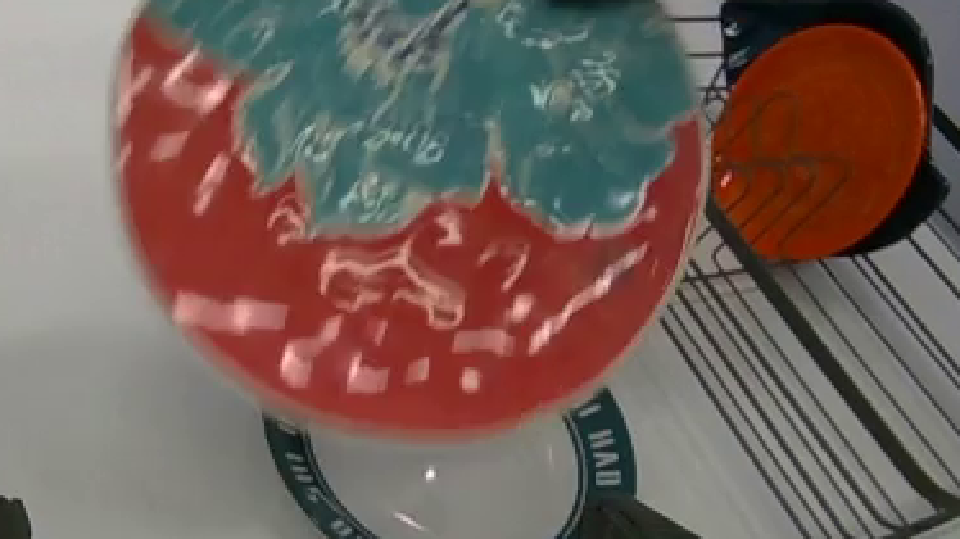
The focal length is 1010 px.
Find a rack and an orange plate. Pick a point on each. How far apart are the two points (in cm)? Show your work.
Rack: pixel (897, 393), depth ≈ 64.5 cm
Orange plate: pixel (825, 129), depth ≈ 63.6 cm
Difference in the image plane ≈ 17.6 cm
Depth difference = 64.5 − 63.6 = 0.9 cm
Distance = √(difference in the image plane² + depth difference²) = √(17.6² + 0.9²) = 17.6 cm
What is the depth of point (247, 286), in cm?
34.5
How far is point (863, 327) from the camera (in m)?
0.68
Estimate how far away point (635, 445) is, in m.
0.56
